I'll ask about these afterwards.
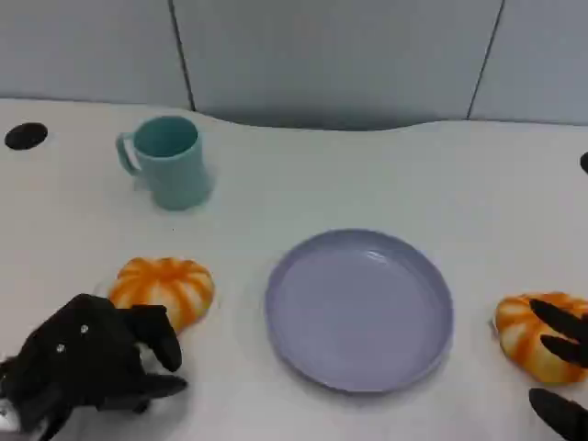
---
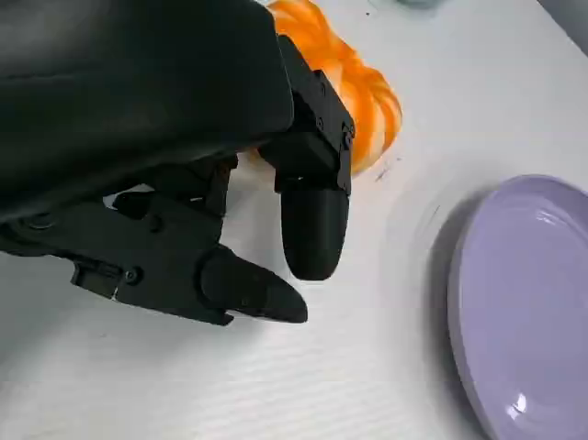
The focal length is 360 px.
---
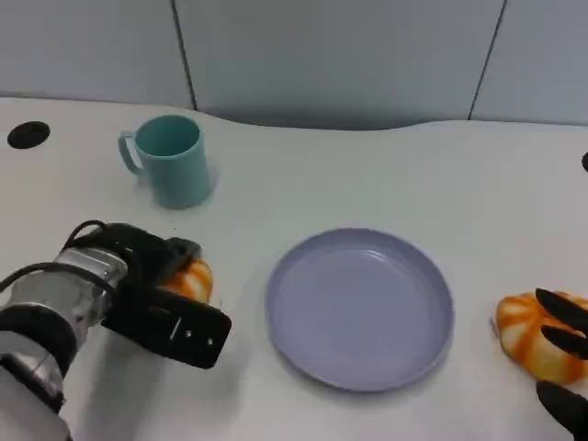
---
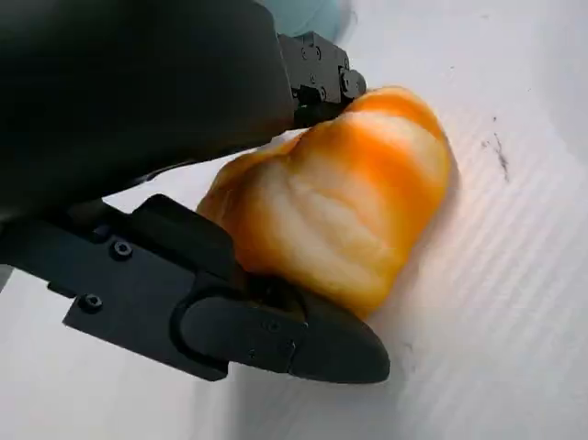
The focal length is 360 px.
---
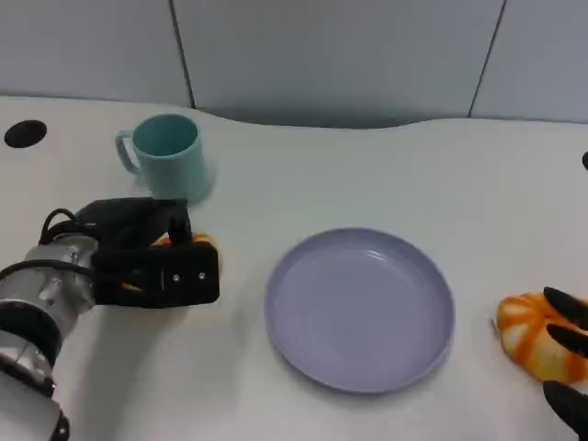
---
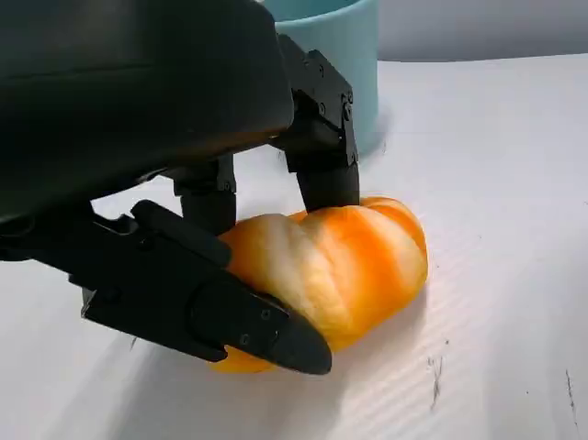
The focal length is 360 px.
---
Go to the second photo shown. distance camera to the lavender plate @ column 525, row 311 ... 23.9 centimetres.
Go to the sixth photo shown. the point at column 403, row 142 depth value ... 26.6 centimetres.
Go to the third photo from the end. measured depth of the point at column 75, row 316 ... 7.3 centimetres.
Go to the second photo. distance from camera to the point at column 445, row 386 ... 20.5 centimetres.
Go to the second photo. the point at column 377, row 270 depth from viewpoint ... 20.7 centimetres.
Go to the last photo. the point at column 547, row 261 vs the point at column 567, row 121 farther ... The point at column 567, row 121.
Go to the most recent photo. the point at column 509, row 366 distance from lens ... 14.0 centimetres.
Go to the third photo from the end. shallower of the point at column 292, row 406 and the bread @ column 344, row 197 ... The bread @ column 344, row 197.
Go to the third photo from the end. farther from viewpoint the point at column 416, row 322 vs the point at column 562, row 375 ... The point at column 416, row 322.
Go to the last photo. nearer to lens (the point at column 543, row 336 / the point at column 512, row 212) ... The point at column 543, row 336.
